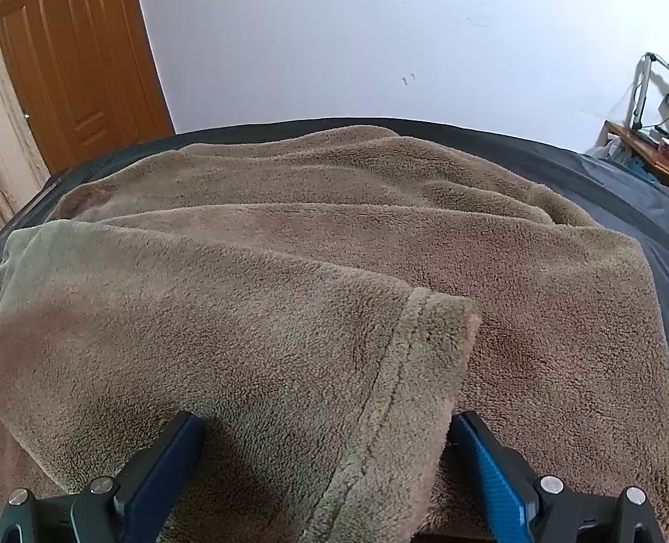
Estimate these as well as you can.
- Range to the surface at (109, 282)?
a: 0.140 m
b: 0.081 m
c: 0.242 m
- a
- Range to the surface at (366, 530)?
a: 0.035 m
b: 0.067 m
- b
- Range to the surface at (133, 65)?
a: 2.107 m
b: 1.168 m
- b
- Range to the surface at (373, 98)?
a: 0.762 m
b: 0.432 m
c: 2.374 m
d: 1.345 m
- d
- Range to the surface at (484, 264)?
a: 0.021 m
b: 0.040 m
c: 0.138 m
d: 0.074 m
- c
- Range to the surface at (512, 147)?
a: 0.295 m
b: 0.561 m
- a
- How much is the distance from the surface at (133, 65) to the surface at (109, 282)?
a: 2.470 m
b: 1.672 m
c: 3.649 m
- b
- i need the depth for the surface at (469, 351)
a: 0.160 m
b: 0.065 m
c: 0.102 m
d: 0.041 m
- c
